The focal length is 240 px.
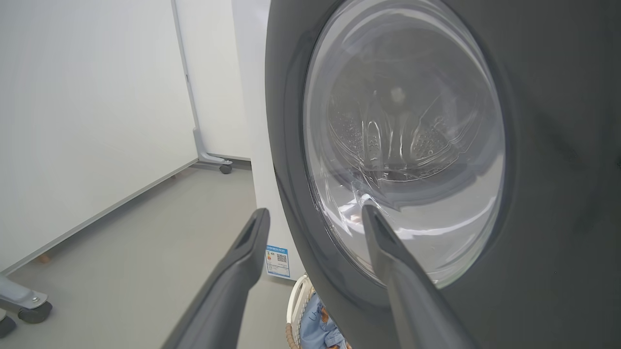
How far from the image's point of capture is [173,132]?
1099mm

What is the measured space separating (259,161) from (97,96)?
700 mm

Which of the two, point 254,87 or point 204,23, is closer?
point 254,87

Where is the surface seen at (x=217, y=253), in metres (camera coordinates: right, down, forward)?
(-0.308, 0.223, 0.769)

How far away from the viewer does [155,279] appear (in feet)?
2.219

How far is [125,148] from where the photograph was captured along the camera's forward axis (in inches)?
34.93

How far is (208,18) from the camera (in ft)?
3.198

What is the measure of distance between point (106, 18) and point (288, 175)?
0.870 m

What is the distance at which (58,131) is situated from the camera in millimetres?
672

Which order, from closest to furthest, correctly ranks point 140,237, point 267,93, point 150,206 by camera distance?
point 267,93 < point 140,237 < point 150,206

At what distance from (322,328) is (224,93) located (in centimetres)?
105.4

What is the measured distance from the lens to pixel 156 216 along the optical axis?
93.3 cm

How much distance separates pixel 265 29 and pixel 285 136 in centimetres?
17.4

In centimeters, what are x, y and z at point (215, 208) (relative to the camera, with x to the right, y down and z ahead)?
(-40.3, 9.9, 99.4)

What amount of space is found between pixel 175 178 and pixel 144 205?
250 mm

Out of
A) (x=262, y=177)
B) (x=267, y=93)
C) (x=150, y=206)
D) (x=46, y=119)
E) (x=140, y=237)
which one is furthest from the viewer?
(x=150, y=206)

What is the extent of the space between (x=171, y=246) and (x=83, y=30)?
2.399 feet

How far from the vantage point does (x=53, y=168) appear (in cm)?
67.4

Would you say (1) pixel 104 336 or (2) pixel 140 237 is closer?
(1) pixel 104 336

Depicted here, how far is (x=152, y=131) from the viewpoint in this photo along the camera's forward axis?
0.985 meters

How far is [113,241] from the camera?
2.650 ft

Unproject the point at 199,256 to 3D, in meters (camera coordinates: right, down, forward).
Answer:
(-0.362, 0.230, 0.758)

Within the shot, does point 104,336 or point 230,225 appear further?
point 230,225
